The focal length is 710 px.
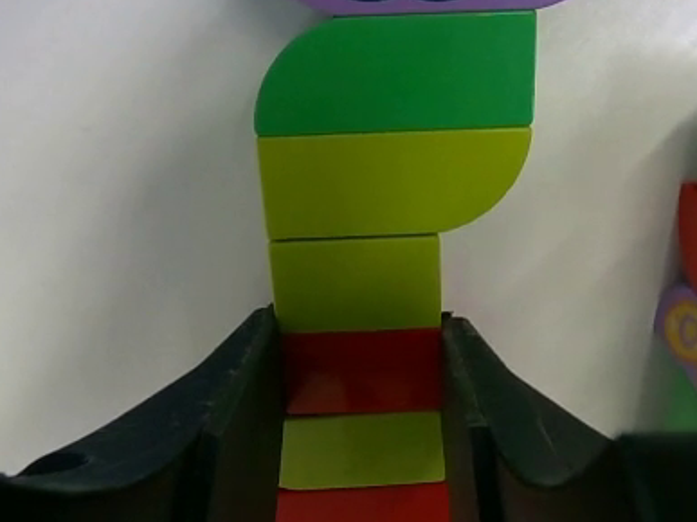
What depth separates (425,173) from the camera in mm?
122

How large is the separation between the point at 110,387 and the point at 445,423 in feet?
0.306

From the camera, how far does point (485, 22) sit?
0.111 metres

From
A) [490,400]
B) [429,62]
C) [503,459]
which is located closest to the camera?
[503,459]

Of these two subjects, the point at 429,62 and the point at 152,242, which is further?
the point at 152,242

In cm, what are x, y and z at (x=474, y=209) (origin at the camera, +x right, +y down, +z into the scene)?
(2.3, -0.9, 12.5)

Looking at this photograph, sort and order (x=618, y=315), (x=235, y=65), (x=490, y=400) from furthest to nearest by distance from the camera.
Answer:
1. (x=618, y=315)
2. (x=235, y=65)
3. (x=490, y=400)

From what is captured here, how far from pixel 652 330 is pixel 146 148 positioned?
4.91 inches

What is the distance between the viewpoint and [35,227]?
0.163m

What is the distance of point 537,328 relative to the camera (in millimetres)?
168

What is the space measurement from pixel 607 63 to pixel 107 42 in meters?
0.102

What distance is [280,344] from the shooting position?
0.442ft

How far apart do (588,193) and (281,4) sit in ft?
0.251

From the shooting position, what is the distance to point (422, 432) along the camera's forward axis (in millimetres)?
145

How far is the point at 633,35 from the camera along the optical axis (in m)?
0.137

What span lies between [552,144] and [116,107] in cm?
9.2

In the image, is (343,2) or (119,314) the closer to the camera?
(343,2)

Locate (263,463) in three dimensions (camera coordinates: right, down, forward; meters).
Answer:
(-0.014, 0.033, 0.116)

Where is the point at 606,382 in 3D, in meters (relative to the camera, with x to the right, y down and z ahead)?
(0.065, 0.031, 0.174)

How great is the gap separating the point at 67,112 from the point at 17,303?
0.165 ft

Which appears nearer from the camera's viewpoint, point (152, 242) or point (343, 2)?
point (343, 2)

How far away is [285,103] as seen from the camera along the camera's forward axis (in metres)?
0.119

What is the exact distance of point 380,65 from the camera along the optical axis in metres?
0.115
